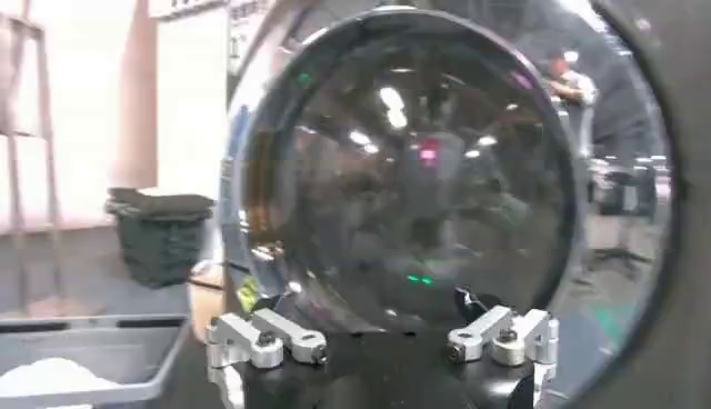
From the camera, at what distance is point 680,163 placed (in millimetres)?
315

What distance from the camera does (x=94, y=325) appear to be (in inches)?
33.25

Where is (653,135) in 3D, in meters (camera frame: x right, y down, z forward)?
(0.260, -0.068, 0.321)

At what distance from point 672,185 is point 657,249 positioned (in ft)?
0.189

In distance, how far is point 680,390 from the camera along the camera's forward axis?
0.352m

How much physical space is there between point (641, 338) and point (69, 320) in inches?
41.85

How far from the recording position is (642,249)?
32.8cm

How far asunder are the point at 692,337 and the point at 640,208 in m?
0.132

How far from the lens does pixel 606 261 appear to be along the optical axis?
0.345 meters

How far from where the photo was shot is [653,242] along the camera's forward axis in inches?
12.72

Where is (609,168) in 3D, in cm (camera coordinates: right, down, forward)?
(23.2, -4.0, 33.9)

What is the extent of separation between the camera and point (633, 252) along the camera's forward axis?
1.091 feet

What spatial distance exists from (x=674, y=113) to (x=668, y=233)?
104 millimetres

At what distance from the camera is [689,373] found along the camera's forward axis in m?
0.346

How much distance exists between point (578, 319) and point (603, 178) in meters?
0.138

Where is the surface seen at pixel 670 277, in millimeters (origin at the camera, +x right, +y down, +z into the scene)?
(278, 59, 325)

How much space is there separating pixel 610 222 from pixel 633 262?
41 mm

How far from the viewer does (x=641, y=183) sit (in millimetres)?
326
